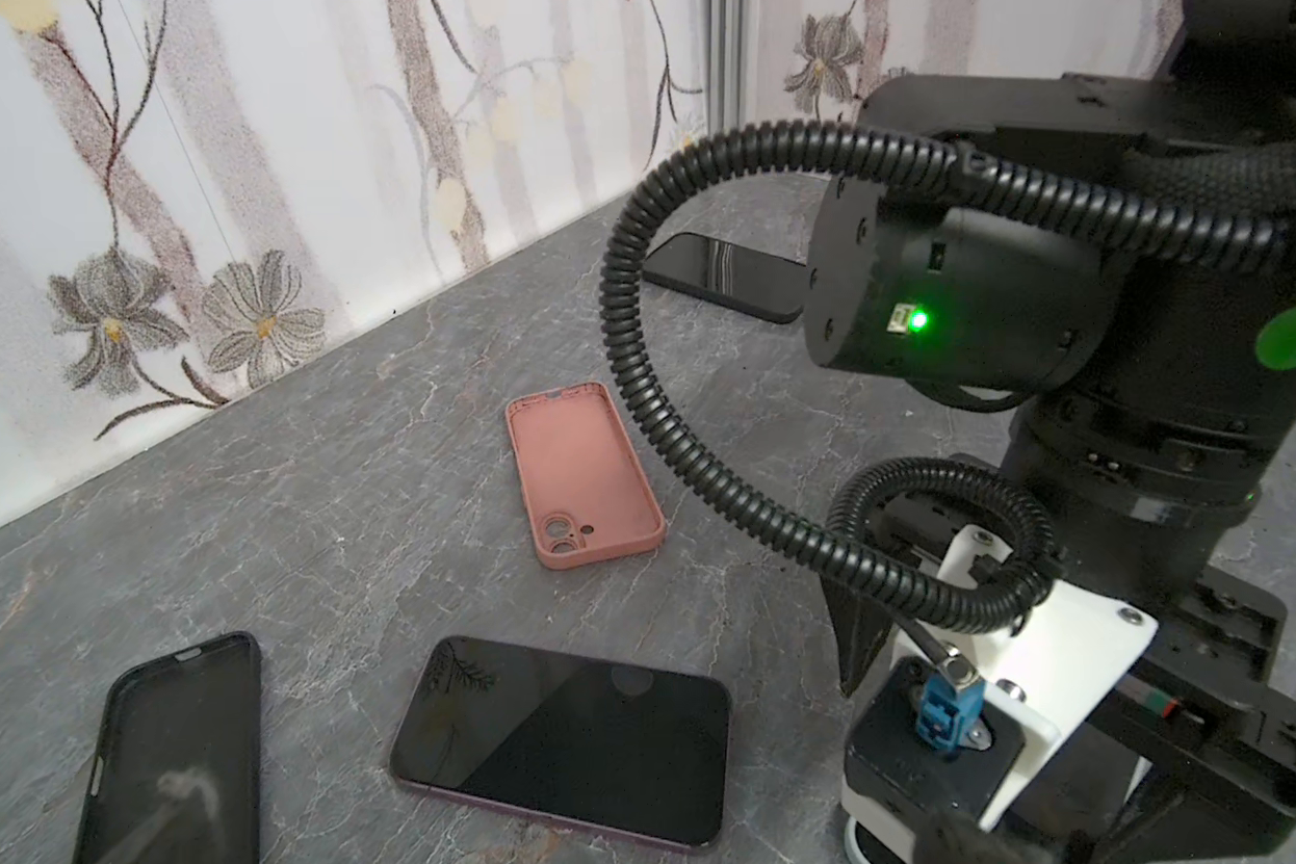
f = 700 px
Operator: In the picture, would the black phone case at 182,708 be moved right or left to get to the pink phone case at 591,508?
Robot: right
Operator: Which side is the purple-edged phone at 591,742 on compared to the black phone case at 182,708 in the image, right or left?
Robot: right
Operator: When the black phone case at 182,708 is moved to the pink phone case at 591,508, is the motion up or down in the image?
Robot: up
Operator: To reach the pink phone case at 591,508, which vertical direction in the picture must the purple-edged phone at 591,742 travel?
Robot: up
